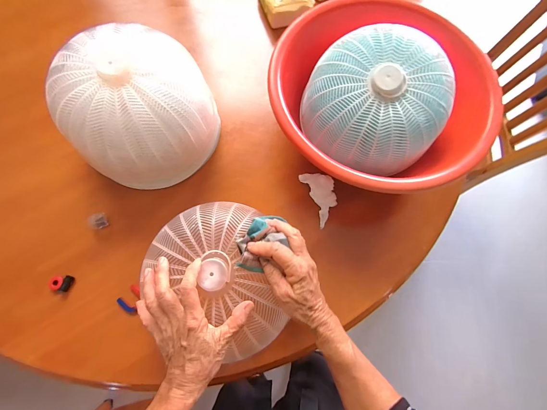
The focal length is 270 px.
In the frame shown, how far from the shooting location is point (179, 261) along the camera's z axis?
1.200 feet

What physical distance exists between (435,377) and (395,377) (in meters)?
0.171

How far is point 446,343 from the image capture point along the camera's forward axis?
1.252m

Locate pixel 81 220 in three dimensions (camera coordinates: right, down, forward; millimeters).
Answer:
(-342, 28, 491)

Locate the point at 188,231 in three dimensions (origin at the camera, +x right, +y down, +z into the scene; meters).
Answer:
(-0.118, 0.037, 0.379)

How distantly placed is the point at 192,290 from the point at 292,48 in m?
0.411

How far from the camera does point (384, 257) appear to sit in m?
0.481

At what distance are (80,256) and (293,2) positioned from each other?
64.7 cm

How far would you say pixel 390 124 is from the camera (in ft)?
1.305

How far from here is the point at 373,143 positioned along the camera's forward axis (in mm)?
409

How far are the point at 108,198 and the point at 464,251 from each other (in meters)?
1.369

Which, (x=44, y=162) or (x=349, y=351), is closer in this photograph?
(x=349, y=351)

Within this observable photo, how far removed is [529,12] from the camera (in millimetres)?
760

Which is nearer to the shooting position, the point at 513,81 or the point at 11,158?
the point at 11,158

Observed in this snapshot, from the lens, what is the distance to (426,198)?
0.480 meters

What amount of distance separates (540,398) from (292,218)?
58.22 inches

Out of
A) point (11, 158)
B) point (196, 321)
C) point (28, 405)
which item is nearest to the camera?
point (196, 321)

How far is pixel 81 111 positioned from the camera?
369 mm

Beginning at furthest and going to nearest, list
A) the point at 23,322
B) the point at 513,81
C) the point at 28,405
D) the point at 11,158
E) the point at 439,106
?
the point at 28,405, the point at 513,81, the point at 11,158, the point at 23,322, the point at 439,106

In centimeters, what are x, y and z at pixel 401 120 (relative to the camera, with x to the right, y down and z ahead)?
(18.4, -12.1, 39.5)

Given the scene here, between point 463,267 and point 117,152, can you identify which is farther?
point 463,267

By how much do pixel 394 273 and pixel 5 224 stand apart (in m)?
0.682

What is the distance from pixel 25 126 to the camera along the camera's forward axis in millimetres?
552
